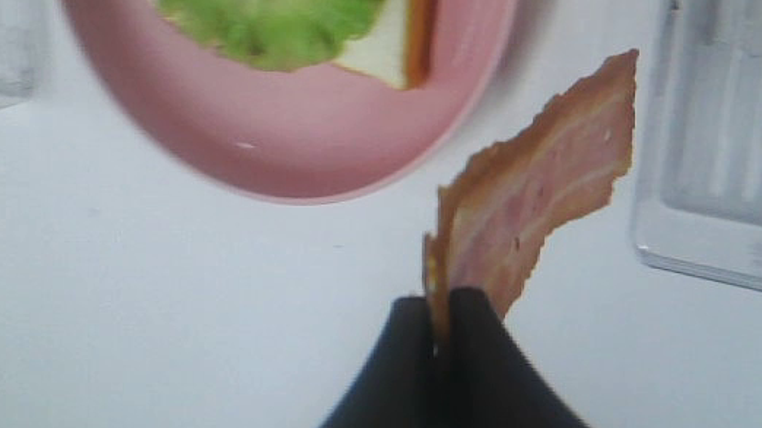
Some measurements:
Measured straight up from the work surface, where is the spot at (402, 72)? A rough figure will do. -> 1 inch.
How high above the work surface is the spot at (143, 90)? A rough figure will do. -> 1 inch.
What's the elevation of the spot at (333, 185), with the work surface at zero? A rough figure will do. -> 1 inch.
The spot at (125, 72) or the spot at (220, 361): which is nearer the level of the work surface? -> The spot at (220, 361).
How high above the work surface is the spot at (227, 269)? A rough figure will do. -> 0 inches.
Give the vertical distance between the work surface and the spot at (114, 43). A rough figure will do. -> 1 inch.
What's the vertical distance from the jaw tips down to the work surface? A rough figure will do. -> 7 inches.
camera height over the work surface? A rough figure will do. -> 11 inches.
